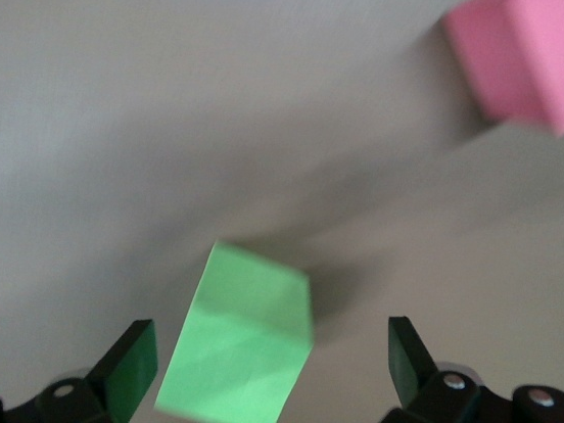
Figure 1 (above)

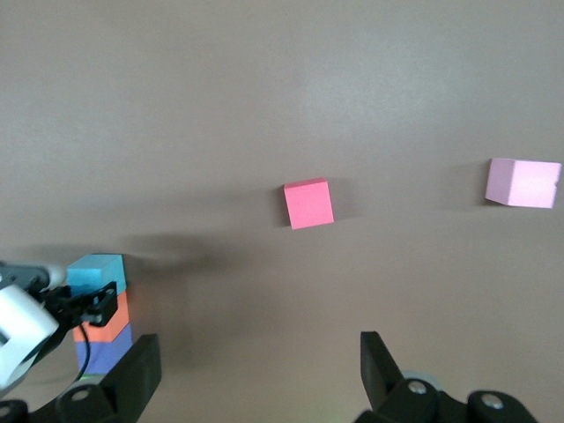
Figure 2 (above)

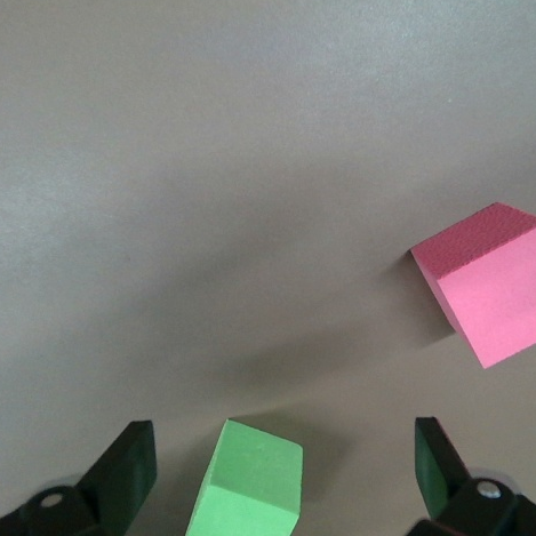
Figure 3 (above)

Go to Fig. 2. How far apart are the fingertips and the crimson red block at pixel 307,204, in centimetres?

About 31.6 cm

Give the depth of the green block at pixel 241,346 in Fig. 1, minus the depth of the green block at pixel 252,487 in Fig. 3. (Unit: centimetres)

-8.9 cm

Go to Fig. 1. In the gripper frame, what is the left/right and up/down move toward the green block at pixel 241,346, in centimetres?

Left 1.5 cm and down 1.6 cm

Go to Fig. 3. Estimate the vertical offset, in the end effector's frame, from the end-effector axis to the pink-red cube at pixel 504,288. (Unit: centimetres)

Up 4.1 cm

